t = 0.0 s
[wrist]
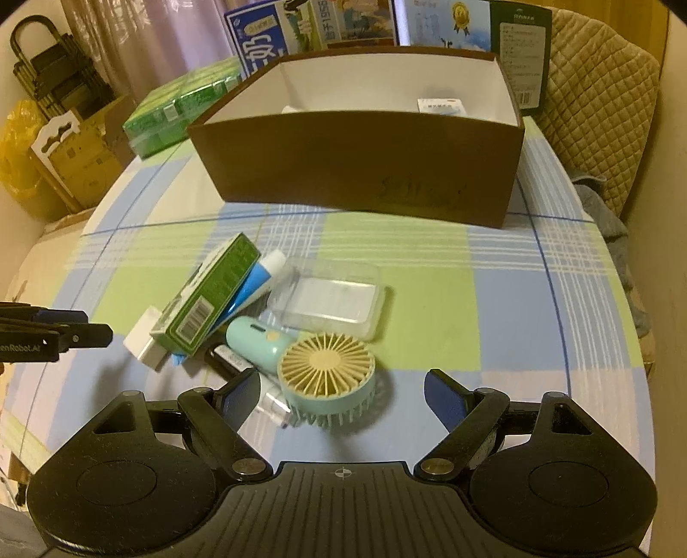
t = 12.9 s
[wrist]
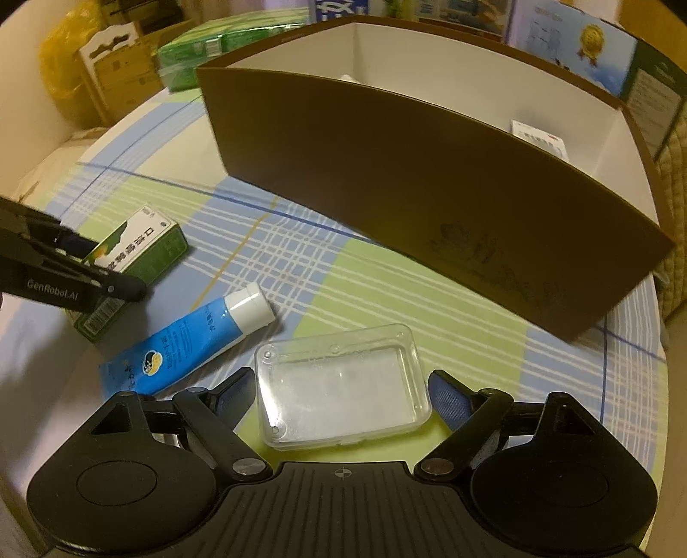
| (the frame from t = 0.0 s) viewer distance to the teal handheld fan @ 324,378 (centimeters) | 19.1 |
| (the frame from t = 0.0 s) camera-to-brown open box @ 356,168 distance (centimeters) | 29.0 |
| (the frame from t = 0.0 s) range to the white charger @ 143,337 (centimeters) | 25.8 |
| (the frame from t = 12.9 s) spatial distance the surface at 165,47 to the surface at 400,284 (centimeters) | 56.5 |
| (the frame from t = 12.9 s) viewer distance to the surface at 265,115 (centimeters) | 19.8 |
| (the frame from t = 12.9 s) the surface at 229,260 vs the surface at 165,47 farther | surface at 165,47 |
